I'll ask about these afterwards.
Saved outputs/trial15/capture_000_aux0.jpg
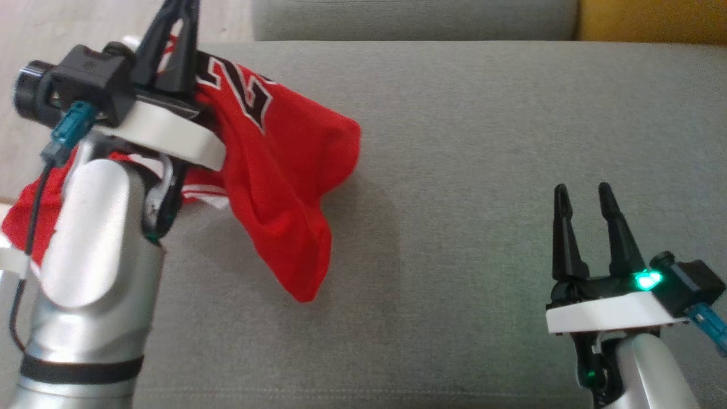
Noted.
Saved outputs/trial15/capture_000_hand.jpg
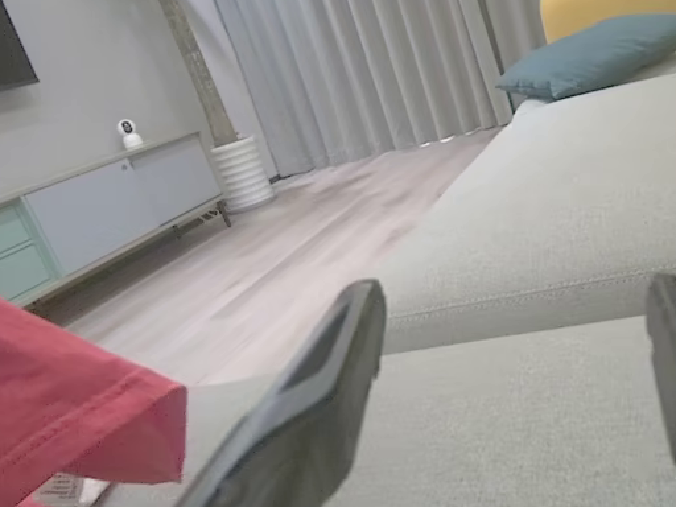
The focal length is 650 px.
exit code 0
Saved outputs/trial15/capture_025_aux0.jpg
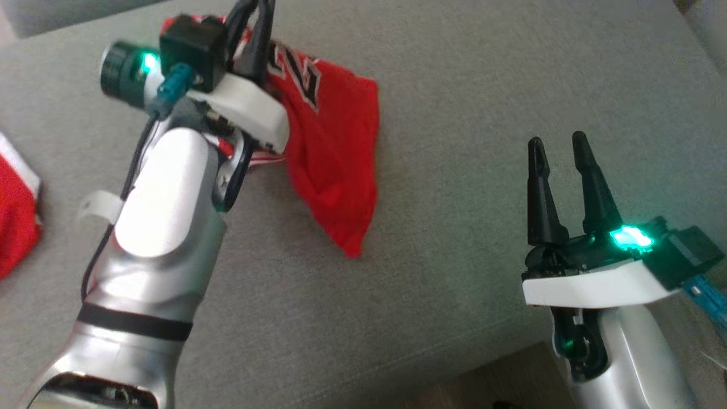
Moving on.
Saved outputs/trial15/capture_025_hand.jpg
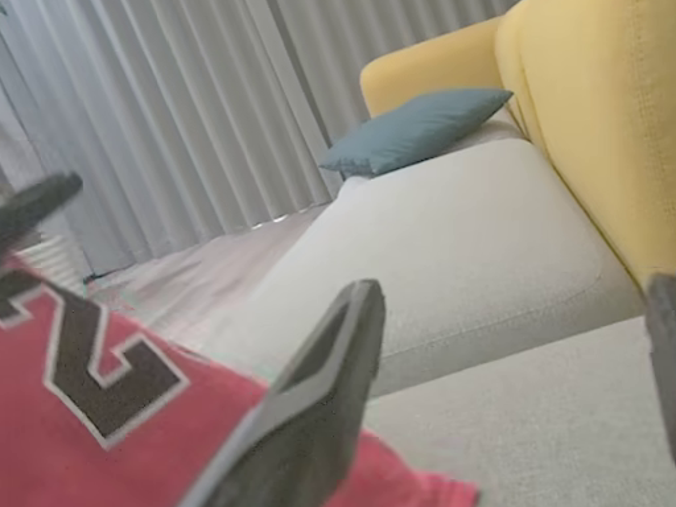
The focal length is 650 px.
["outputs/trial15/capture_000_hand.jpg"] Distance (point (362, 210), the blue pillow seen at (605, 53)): 144 cm
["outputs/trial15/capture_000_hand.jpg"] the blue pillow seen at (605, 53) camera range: 154 cm
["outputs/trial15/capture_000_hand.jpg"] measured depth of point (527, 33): 352 cm
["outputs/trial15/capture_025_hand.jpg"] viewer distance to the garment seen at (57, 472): 25 cm
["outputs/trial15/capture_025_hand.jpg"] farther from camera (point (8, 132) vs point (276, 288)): point (8, 132)
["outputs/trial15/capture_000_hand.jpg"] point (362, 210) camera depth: 283 cm
